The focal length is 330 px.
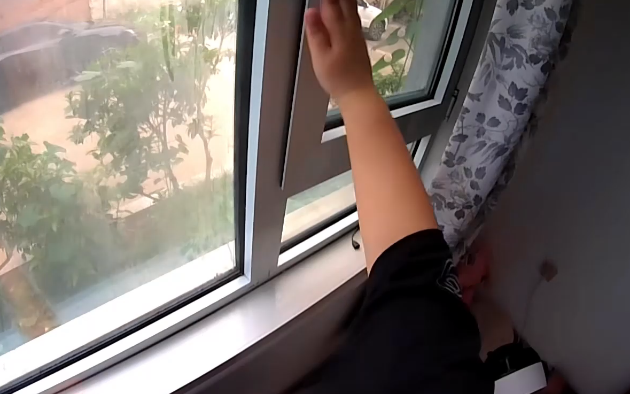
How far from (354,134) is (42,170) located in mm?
1506

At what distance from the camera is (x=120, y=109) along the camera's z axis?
1412mm

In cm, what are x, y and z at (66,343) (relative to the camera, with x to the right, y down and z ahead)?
(-49.3, 28.8, 46.4)

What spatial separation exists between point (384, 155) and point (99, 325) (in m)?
0.60

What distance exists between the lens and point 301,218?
87.4 centimetres

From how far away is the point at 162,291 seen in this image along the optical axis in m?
0.62

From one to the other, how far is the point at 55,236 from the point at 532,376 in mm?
1761

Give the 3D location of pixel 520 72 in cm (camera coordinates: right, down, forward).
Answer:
(33.7, -20.6, 42.7)

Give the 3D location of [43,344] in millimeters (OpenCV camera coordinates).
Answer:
(-567, 304, 458)

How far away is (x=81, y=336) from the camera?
48.1 centimetres

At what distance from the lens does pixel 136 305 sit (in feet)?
1.88

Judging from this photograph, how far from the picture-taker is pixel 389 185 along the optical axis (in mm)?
353

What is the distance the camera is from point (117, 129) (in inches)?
54.73

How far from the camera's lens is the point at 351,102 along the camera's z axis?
0.36 metres

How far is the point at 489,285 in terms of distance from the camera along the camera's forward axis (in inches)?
53.34
